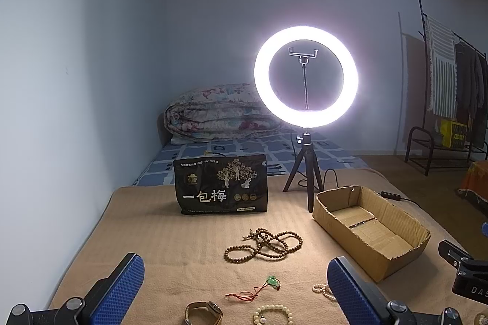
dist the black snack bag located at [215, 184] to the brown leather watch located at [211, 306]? 31.9 cm.
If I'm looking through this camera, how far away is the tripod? 56.7 cm.
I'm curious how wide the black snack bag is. 14.2 cm.
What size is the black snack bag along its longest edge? 23.3 cm.
